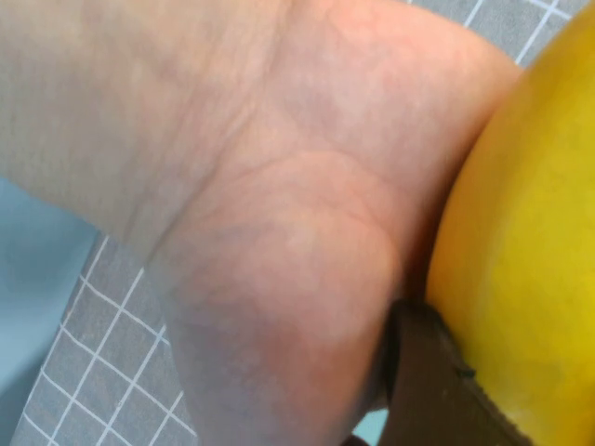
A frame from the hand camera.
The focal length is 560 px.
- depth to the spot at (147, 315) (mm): 456
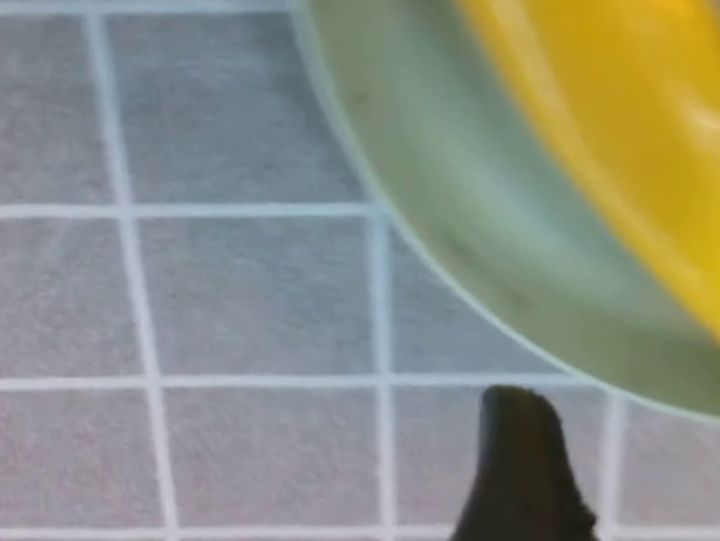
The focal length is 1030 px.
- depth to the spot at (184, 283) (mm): 207
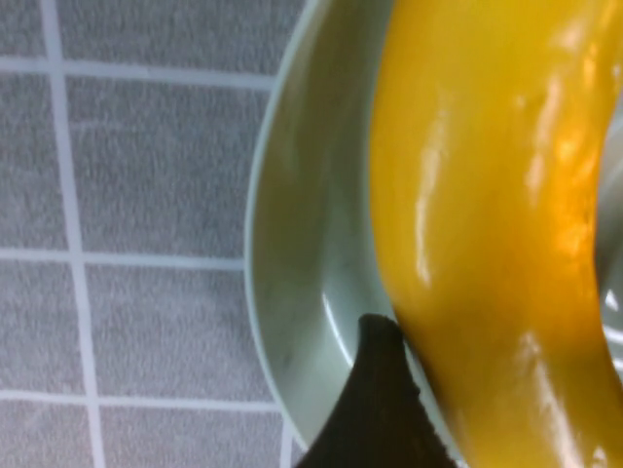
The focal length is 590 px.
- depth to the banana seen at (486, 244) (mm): 87
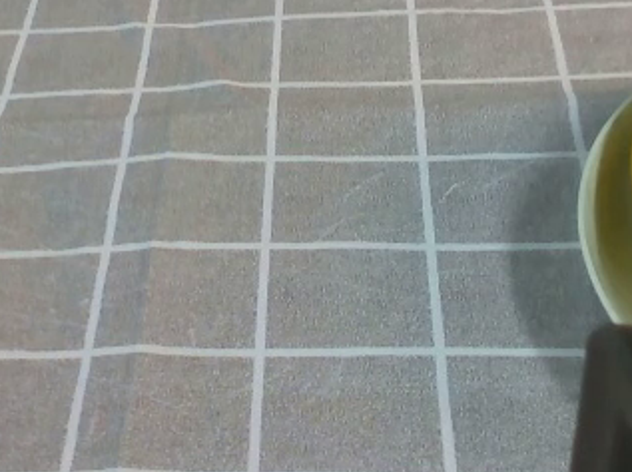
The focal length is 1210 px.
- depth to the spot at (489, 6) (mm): 438
